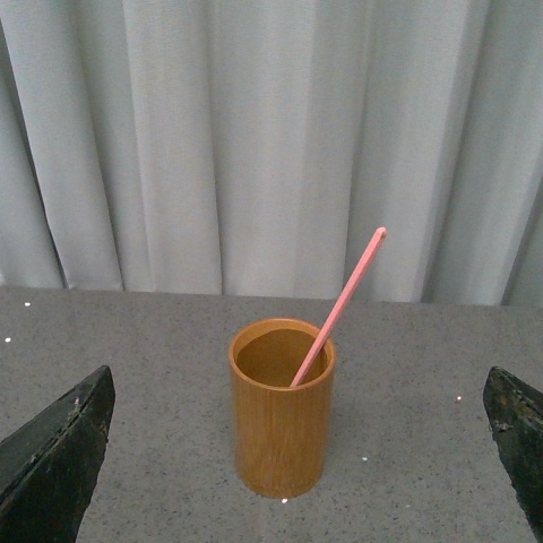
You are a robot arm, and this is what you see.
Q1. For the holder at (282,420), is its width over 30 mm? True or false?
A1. true

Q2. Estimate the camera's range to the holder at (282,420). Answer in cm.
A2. approximately 32.6 cm

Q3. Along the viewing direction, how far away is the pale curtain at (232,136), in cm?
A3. approximately 54.5 cm

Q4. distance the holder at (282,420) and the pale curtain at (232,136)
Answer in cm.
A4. approximately 35.4 cm

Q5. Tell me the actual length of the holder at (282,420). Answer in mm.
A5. approximately 147 mm

